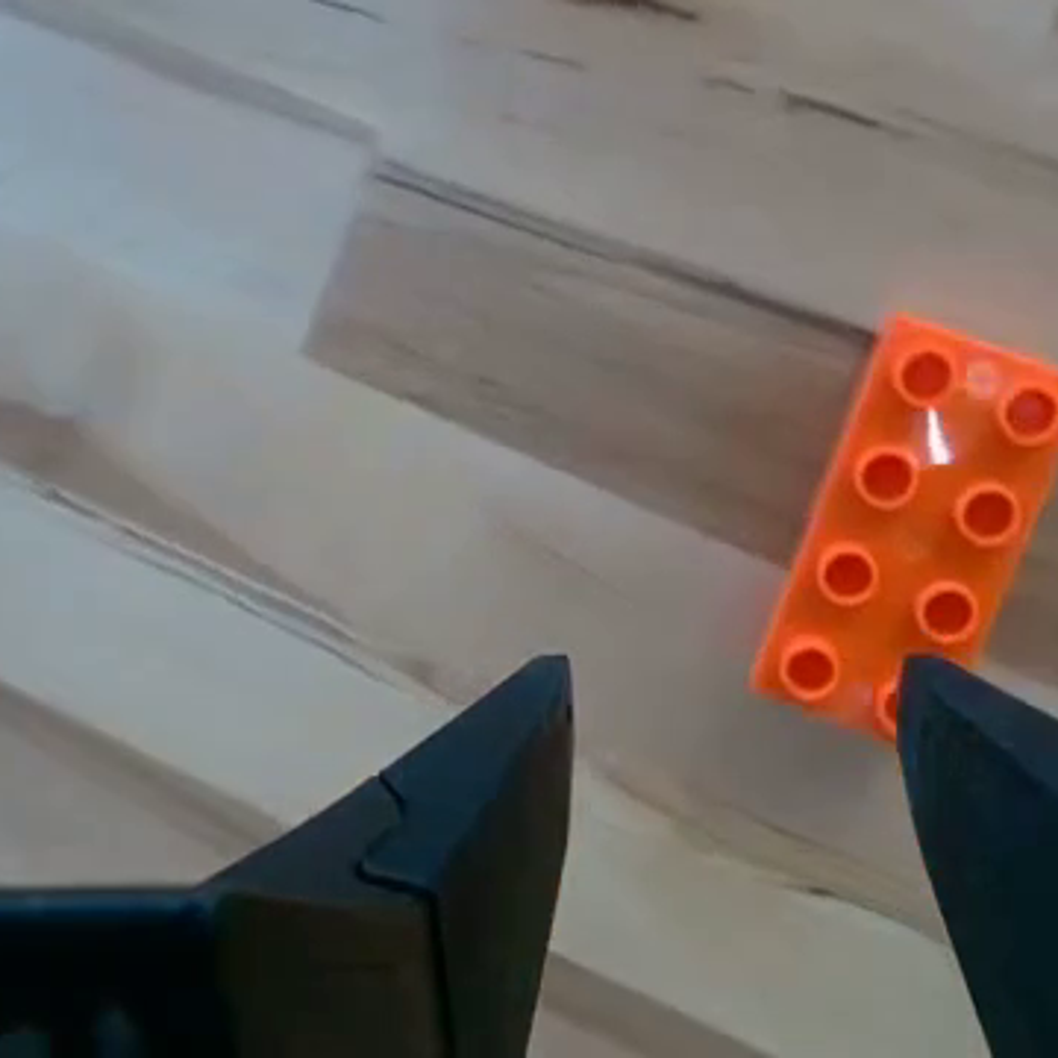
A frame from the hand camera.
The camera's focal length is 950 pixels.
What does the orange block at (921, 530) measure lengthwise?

Approx. 6.2 centimetres.

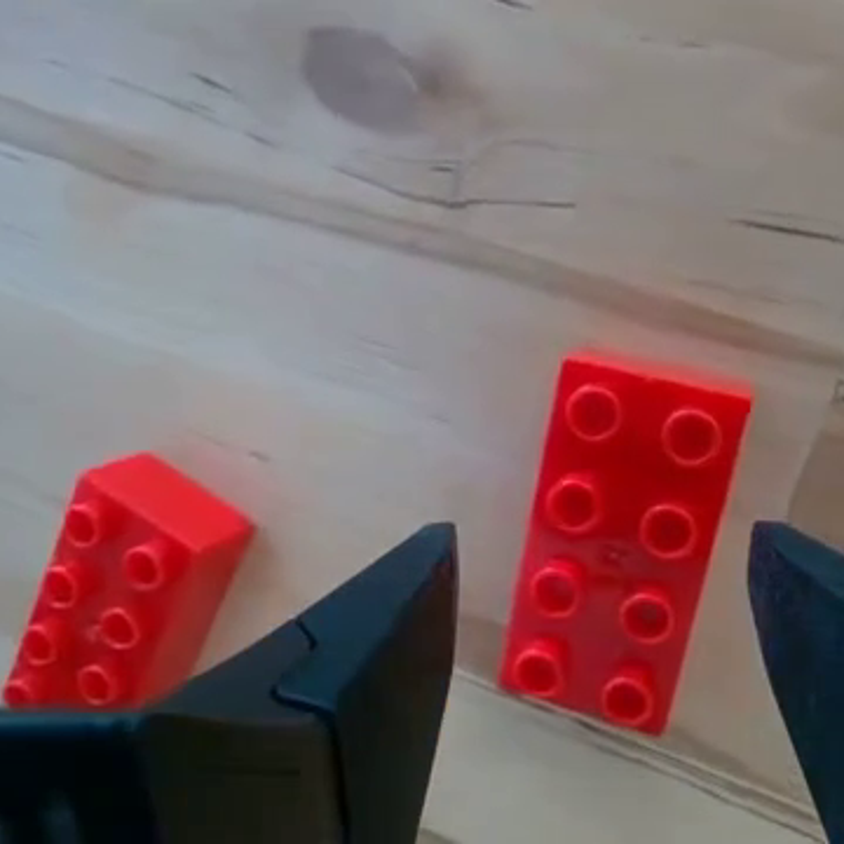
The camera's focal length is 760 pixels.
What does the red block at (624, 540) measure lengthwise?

Approx. 6.4 centimetres.

